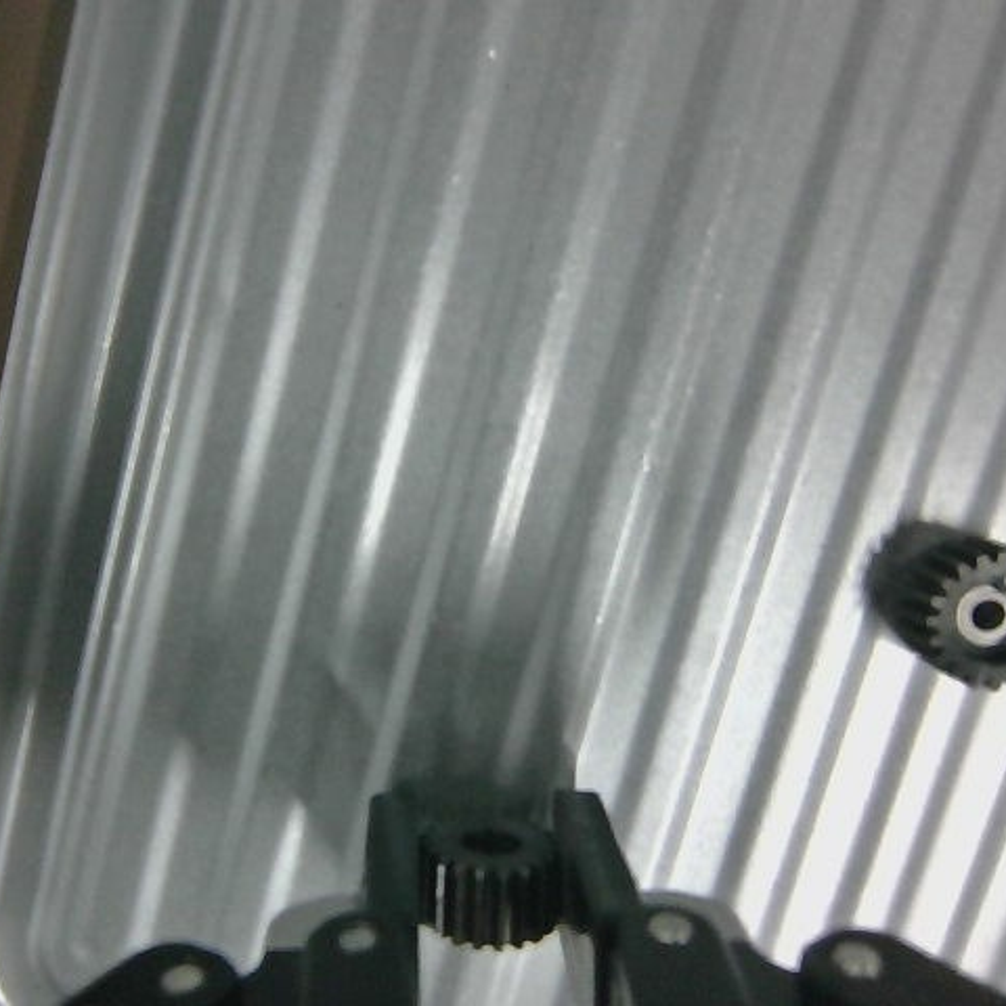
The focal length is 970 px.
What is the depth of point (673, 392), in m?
0.148
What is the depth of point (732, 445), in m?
0.150
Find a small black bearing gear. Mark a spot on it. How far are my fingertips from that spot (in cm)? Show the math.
Where the fingertips would meet: at (484, 854), depth ≈ 16.0 cm
Small black bearing gear: at (975, 602), depth ≈ 14.4 cm
Ahead = object depth - fingertip depth = 14.4 - 16.0 = -1.6 cm
Right of the fingertips ≈ 7.2 cm
Down from the fingertips ≈ -4.3 cm
Total distance = √(ahead² + right² + down²) = √((-1.6)² + 7.2² + (-4.3)²) = 8.5 cm
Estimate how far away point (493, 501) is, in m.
0.150
